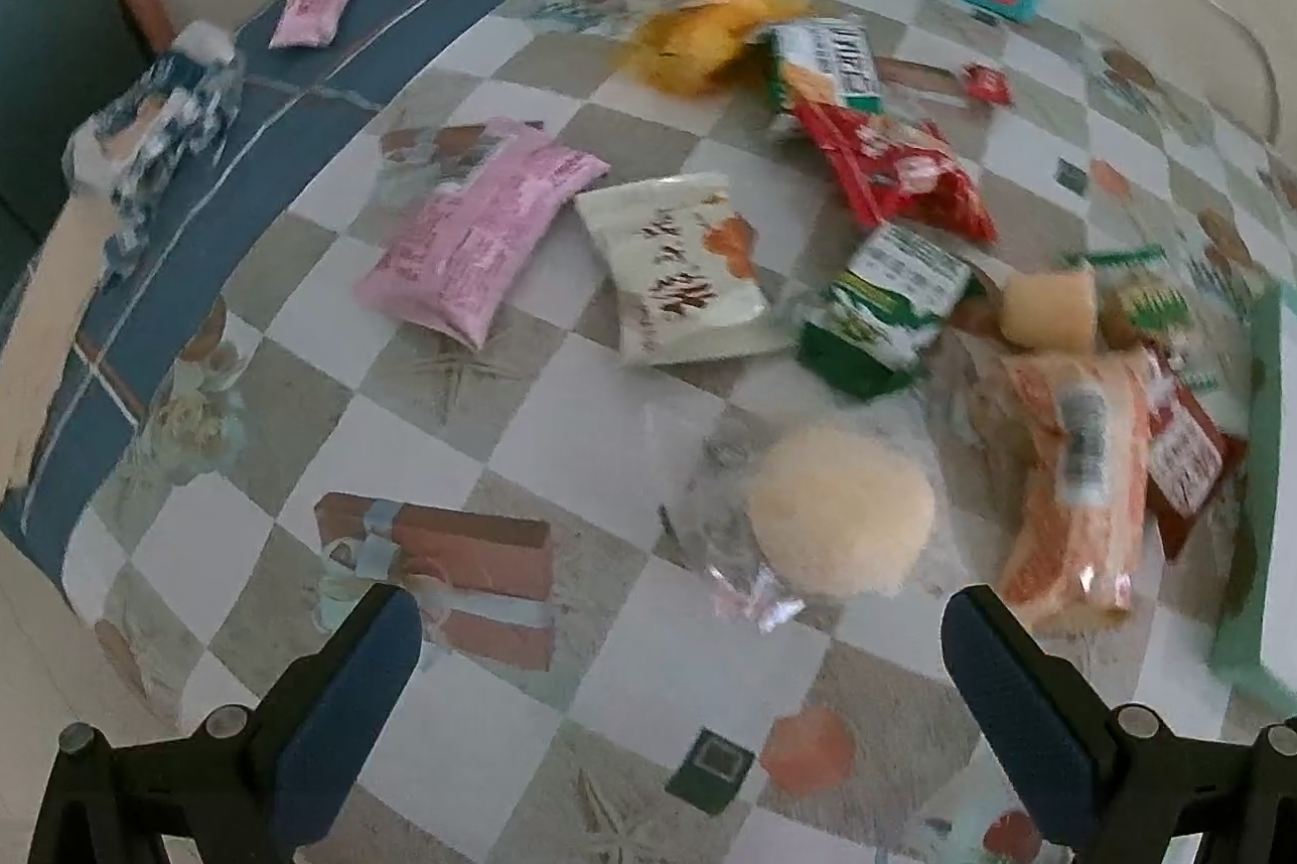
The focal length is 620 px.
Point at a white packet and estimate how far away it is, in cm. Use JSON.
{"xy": [686, 271], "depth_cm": 24.7}
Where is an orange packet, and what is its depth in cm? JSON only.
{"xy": [1078, 472], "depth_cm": 18.7}
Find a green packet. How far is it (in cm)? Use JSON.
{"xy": [877, 316], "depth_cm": 23.1}
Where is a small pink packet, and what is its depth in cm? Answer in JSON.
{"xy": [318, 9], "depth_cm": 33.1}
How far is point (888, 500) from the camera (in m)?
0.19
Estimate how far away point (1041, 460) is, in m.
0.21
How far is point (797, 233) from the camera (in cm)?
28.4
